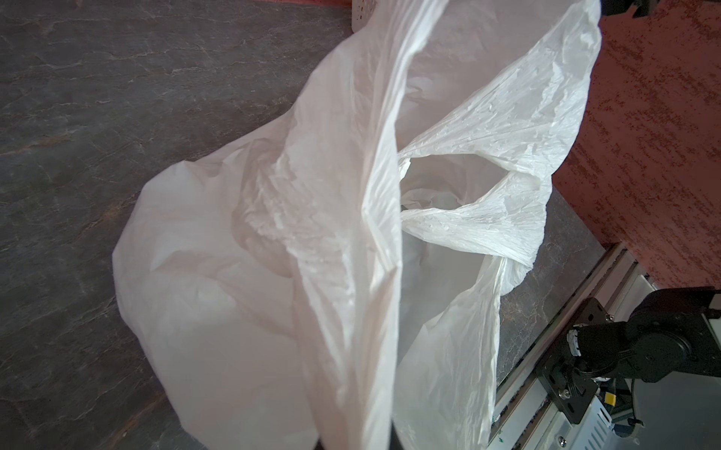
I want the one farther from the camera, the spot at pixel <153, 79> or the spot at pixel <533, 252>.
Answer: The spot at pixel <153, 79>.
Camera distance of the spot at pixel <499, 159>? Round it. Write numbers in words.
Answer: Thirteen centimetres.
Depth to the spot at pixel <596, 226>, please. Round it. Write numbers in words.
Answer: Fifty-seven centimetres.
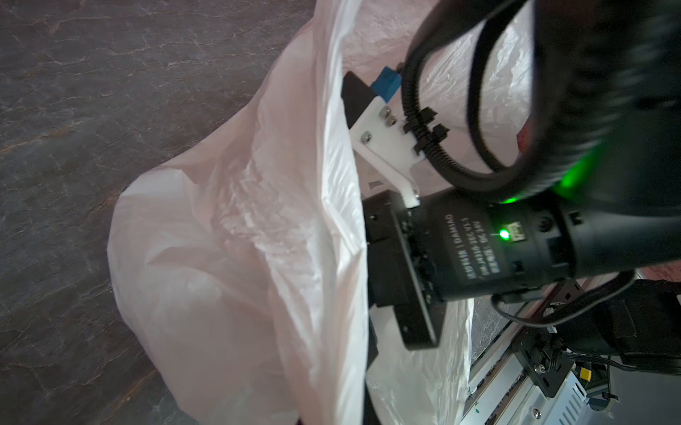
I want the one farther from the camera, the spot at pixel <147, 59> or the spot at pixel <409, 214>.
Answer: The spot at pixel <147, 59>.
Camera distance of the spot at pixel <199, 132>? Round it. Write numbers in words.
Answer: Thirty-two centimetres.
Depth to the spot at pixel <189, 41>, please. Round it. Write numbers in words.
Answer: Thirty-eight centimetres.
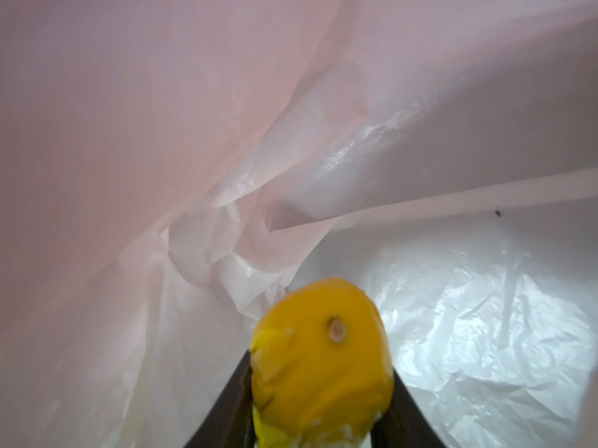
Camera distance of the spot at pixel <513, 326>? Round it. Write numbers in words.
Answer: Fourteen centimetres.
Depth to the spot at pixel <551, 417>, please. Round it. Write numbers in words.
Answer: Thirteen centimetres.
